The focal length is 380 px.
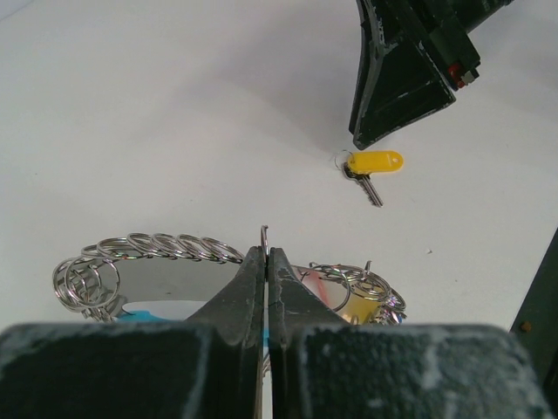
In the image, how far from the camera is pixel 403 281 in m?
0.278

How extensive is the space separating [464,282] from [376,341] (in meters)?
0.276

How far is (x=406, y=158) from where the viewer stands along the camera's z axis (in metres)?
0.338

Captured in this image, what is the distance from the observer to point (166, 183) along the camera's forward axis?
13.49 inches

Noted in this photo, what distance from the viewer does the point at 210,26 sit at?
46.5 centimetres

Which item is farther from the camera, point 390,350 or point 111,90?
point 111,90

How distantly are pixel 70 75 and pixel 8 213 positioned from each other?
18.7cm

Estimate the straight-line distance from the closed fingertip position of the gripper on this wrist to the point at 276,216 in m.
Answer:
0.167

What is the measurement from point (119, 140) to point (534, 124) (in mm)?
396

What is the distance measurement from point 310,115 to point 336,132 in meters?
0.034

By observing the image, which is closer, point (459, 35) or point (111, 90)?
point (459, 35)

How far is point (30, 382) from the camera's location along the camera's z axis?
0.099 feet

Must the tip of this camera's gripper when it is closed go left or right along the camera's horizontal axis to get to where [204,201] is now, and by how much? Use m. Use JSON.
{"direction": "left", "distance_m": 0.061}

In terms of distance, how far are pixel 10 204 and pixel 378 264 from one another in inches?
13.16

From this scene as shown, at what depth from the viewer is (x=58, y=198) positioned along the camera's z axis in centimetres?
34.3

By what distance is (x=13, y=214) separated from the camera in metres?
0.337

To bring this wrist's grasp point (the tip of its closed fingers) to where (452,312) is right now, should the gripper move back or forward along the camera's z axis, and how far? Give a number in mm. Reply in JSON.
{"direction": "forward", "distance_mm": 115}

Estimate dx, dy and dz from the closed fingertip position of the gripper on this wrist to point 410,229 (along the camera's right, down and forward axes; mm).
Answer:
(109, -3, 151)

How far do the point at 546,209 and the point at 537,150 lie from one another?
0.062m

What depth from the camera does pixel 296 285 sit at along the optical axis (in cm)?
10.3

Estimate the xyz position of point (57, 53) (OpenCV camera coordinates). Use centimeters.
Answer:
(-27.4, -19.2, 45.8)

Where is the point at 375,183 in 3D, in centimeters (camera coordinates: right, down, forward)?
(8.3, -2.2, 32.6)

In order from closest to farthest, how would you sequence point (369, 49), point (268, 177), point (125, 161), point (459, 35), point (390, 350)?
point (390, 350)
point (459, 35)
point (369, 49)
point (268, 177)
point (125, 161)

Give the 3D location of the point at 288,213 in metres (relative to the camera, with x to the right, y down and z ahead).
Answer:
(0.007, 0.003, 0.317)

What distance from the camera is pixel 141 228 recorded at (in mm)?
320

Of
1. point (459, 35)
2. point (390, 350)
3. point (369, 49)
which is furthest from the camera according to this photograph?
point (369, 49)

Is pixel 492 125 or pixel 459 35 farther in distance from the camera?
pixel 492 125
